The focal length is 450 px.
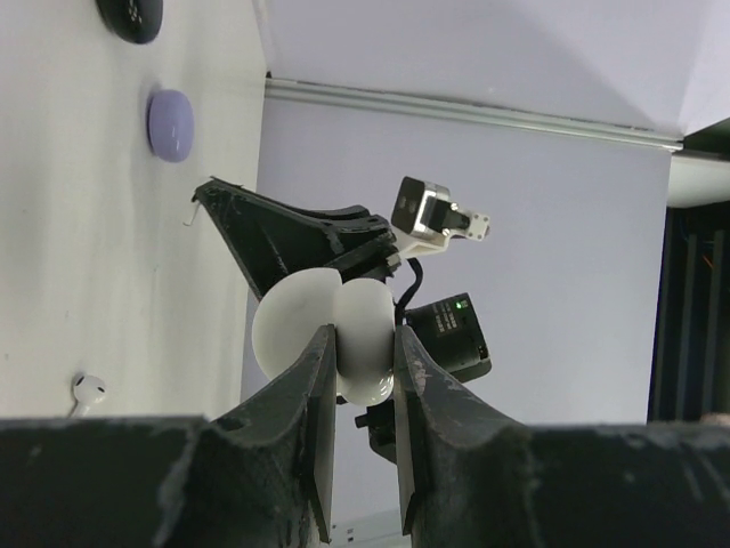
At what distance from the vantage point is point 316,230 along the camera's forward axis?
29.3 cm

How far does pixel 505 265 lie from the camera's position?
97.4 centimetres

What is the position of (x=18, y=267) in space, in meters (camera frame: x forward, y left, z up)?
(0.175, 0.140, 0.002)

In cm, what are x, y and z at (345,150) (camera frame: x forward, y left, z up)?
(92.0, 5.6, 25.4)

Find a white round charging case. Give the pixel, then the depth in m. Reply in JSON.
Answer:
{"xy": [292, 319], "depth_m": 0.153}

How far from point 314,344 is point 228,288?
0.551 meters

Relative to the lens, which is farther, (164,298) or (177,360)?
(177,360)

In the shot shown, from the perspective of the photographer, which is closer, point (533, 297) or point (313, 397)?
point (313, 397)

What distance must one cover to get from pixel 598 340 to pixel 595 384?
100 mm

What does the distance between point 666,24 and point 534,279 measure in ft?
1.682

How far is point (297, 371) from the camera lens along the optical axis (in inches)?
3.95

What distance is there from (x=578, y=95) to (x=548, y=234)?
289mm

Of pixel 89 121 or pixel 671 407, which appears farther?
pixel 671 407

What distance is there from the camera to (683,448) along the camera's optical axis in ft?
0.110

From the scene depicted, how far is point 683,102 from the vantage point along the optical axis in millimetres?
861

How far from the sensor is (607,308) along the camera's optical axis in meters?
1.010

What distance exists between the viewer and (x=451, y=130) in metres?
0.948

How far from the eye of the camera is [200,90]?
407 mm
